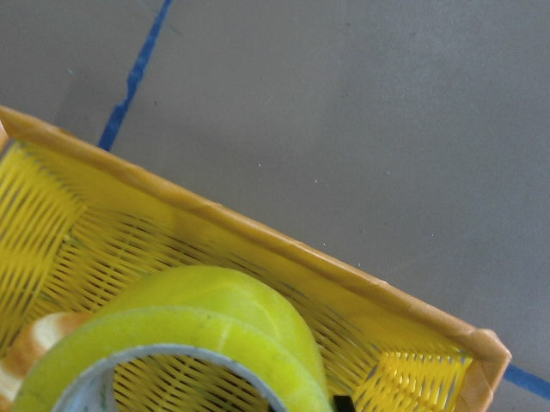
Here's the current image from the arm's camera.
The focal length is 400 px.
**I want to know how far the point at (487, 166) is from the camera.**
247 mm.

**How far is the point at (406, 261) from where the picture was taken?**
250 mm.

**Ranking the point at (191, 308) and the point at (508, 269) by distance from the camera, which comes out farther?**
The point at (508, 269).

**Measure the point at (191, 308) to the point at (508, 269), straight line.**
215 mm.

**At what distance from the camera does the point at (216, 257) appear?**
252 mm.

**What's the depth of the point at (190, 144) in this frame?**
268 mm.

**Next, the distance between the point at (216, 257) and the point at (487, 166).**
179 mm.

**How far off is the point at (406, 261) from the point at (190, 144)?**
160 mm.

